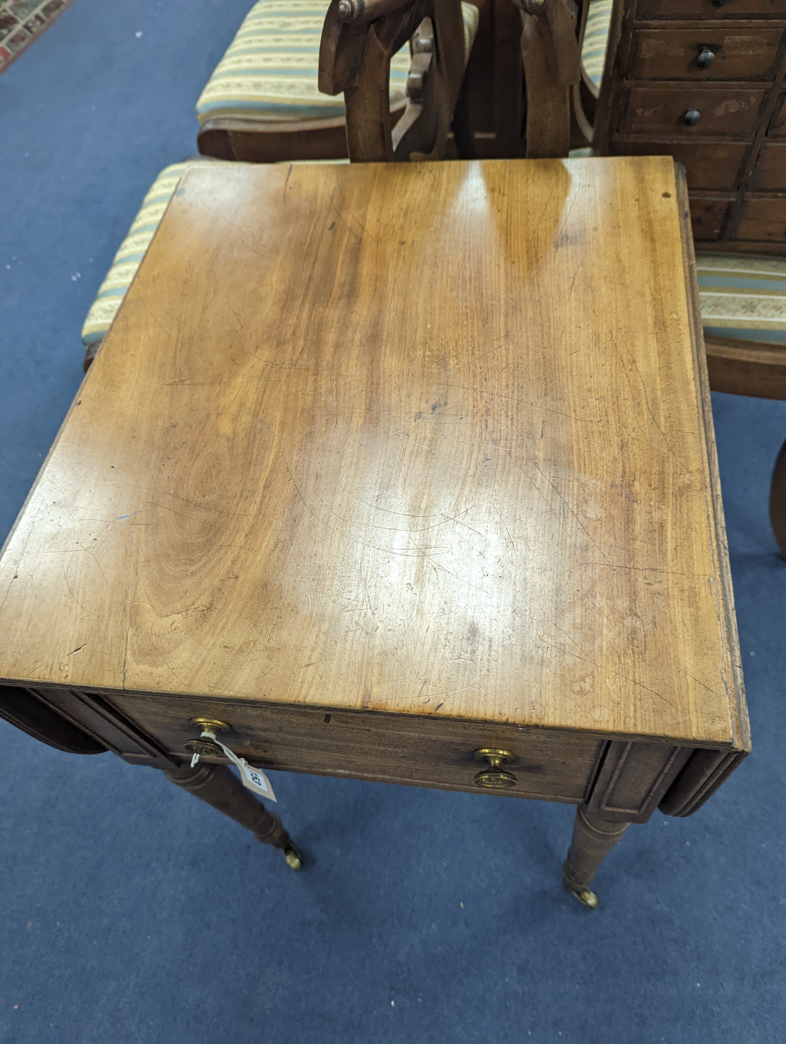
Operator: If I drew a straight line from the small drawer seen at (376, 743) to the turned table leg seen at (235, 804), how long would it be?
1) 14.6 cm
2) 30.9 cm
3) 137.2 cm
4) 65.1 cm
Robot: 2) 30.9 cm
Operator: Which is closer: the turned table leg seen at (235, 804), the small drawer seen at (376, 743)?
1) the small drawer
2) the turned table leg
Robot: 1) the small drawer
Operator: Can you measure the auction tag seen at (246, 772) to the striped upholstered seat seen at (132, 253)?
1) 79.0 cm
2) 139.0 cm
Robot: 1) 79.0 cm
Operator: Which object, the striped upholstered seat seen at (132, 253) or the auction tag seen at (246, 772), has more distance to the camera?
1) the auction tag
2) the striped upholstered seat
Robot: 2) the striped upholstered seat
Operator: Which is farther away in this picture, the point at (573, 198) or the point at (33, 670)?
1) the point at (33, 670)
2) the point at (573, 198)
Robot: 2) the point at (573, 198)
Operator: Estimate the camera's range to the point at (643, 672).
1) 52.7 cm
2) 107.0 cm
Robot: 1) 52.7 cm
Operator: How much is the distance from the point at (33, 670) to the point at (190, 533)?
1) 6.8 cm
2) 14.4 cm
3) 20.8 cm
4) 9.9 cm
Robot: 2) 14.4 cm
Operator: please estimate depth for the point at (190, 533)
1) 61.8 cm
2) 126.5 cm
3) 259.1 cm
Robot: 1) 61.8 cm
